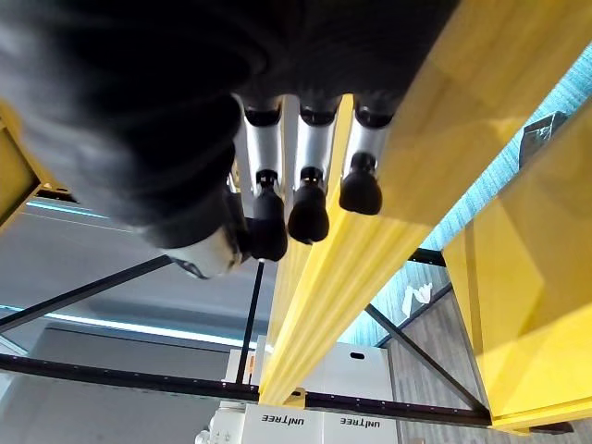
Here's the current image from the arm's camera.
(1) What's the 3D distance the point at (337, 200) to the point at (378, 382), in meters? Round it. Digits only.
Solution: 1.44
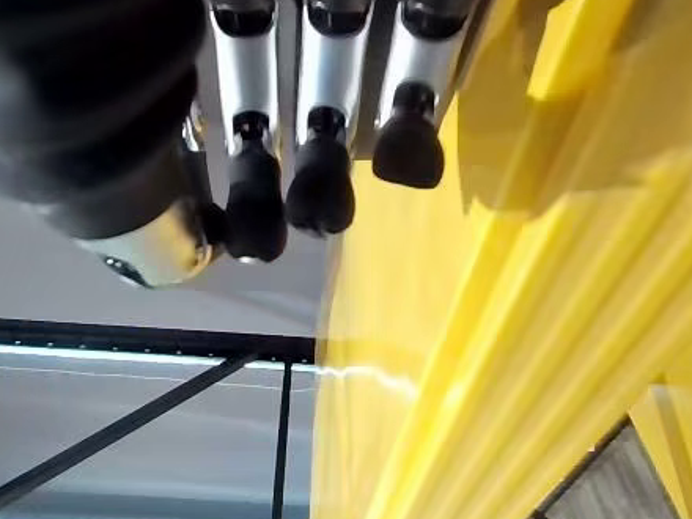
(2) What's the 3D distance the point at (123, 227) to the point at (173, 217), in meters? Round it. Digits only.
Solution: 0.01
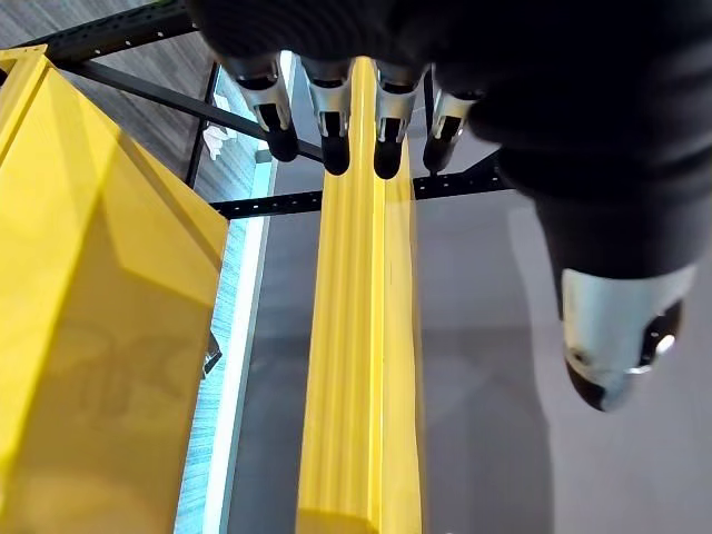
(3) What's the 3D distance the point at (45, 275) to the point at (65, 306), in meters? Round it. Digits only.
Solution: 0.05
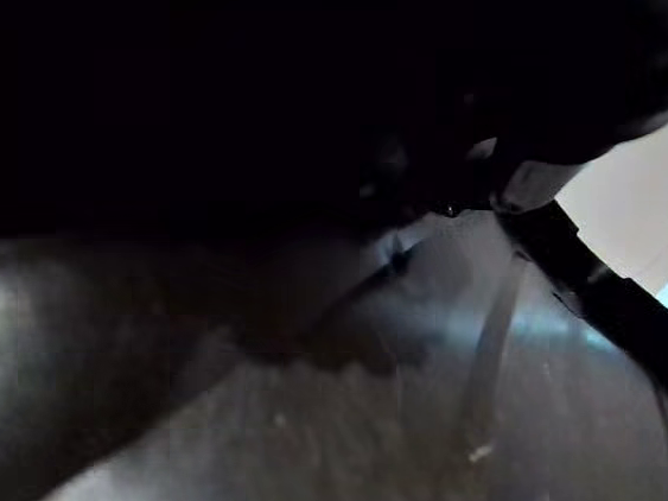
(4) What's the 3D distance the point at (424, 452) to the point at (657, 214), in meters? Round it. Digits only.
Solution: 0.77
